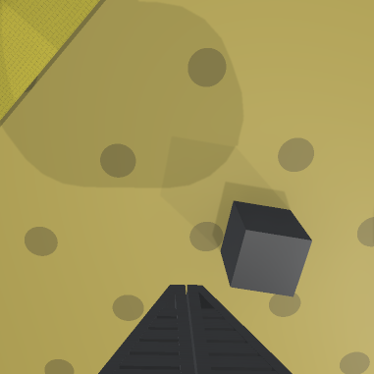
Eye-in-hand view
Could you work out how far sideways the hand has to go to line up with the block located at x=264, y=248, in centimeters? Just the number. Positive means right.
3.3
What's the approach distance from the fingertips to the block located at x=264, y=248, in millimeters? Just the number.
29
